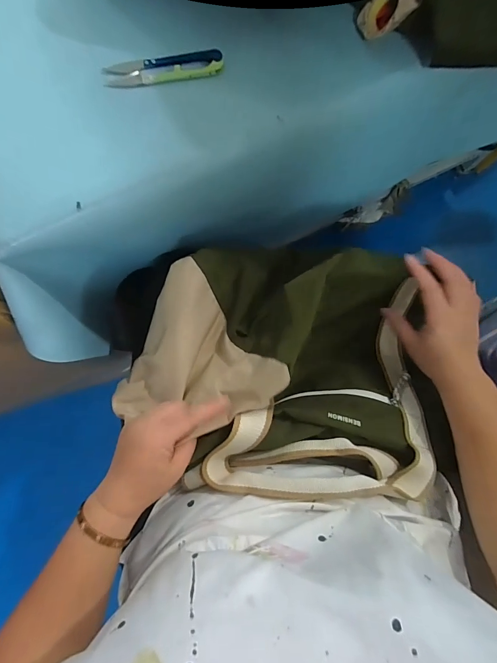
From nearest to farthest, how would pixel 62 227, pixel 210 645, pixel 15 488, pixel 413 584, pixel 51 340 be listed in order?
1. pixel 210 645
2. pixel 413 584
3. pixel 62 227
4. pixel 51 340
5. pixel 15 488

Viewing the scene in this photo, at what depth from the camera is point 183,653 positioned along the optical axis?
0.191 meters

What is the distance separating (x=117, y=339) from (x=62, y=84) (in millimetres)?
404

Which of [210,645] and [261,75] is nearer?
[210,645]

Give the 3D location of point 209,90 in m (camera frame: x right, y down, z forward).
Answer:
(-0.040, -0.243, 0.355)

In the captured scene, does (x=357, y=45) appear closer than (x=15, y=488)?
Yes

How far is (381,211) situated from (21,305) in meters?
0.967

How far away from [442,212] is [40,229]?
46.79 inches

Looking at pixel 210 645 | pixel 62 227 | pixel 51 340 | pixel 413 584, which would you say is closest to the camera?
pixel 210 645

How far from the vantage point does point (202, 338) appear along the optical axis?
16.43 inches

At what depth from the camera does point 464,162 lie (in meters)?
1.055

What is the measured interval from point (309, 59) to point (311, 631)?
468 millimetres

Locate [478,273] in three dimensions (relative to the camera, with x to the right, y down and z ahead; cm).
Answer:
(76.1, -19.2, 116.5)

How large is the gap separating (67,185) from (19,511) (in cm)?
114.4

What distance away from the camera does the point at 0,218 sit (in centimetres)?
33.1

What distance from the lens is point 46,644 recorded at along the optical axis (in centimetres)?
29.1

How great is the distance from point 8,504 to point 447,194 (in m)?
1.669

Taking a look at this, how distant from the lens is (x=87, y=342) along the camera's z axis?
507 millimetres

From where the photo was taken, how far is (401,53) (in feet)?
1.166

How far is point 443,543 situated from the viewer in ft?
1.230

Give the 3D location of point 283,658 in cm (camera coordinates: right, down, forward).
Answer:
(1.9, 18.1, 19.5)

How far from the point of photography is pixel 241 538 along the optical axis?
0.296 m

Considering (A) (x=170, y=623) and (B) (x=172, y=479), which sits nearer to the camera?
(A) (x=170, y=623)
